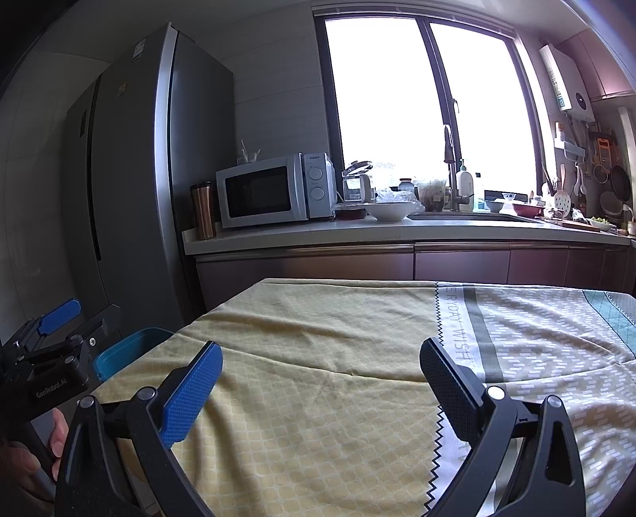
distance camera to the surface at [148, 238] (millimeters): 674
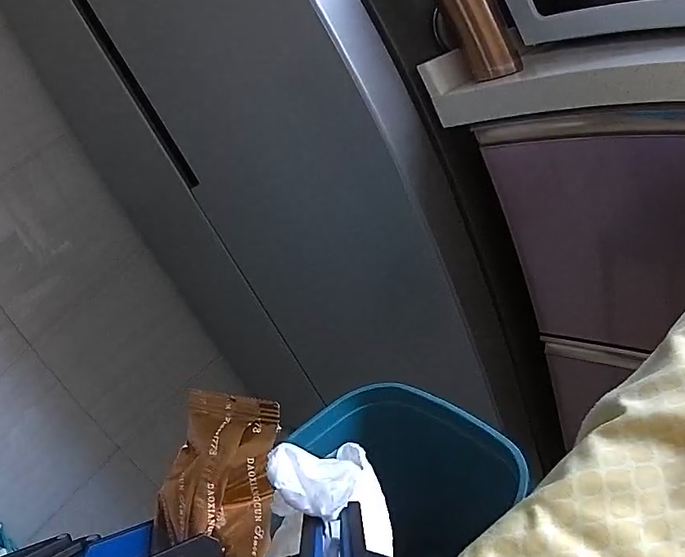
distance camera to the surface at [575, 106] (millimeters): 466
